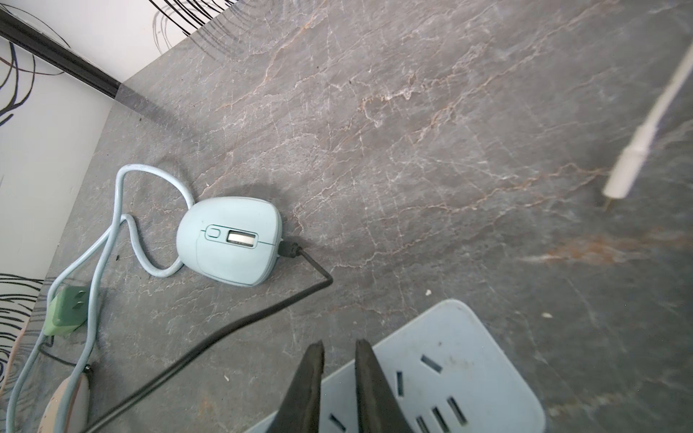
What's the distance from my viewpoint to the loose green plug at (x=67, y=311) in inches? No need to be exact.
11 inches

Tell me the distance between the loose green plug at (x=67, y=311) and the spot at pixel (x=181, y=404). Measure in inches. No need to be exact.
9 inches

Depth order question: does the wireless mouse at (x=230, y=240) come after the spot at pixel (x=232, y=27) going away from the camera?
no

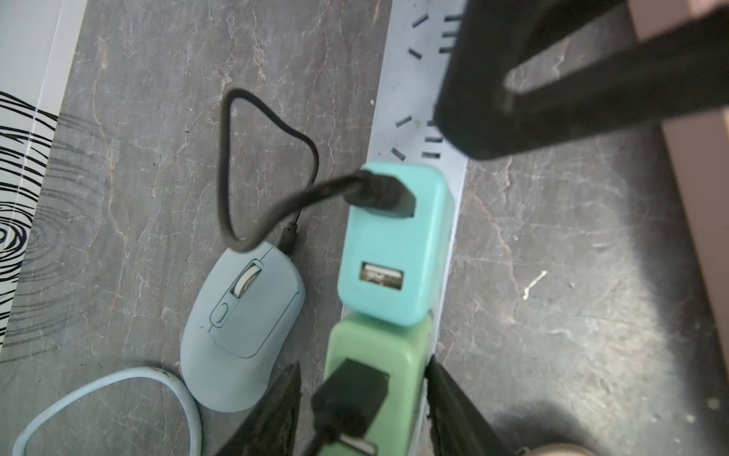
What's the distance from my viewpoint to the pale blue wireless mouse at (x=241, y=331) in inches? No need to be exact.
5 inches

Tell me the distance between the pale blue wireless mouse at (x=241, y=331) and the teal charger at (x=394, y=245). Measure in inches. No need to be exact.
4 inches

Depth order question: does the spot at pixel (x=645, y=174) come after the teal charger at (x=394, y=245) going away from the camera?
yes

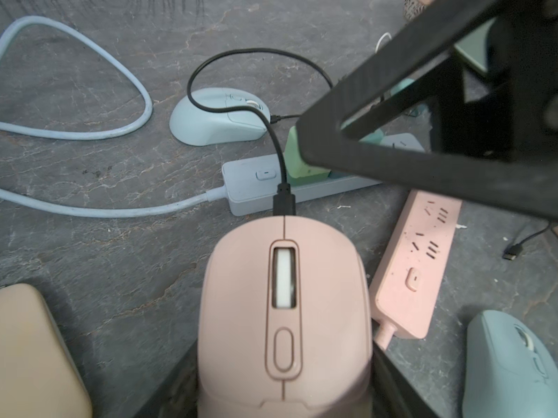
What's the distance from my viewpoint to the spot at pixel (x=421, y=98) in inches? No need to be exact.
5 inches

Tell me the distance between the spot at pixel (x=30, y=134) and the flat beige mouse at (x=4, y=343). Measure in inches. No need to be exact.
7 inches

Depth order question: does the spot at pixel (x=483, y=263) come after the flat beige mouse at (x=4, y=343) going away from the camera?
yes

